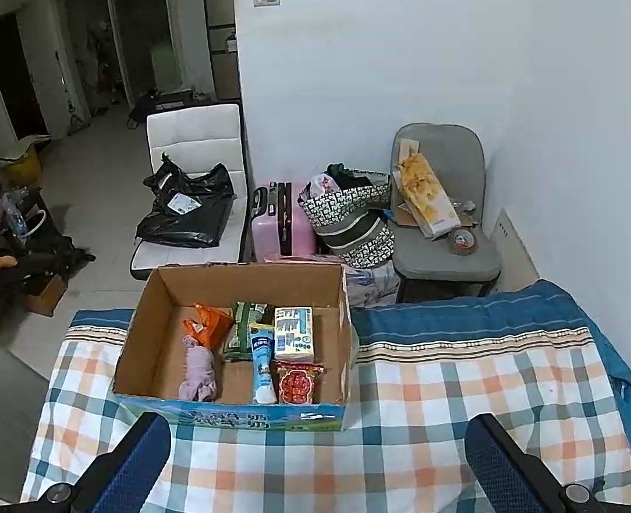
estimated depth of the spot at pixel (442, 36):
1010 mm
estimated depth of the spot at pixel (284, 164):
1400 mm
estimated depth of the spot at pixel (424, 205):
1231 mm
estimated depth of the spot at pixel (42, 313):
1527 mm
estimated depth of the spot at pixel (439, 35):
1011 mm
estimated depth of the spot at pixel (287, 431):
478 mm
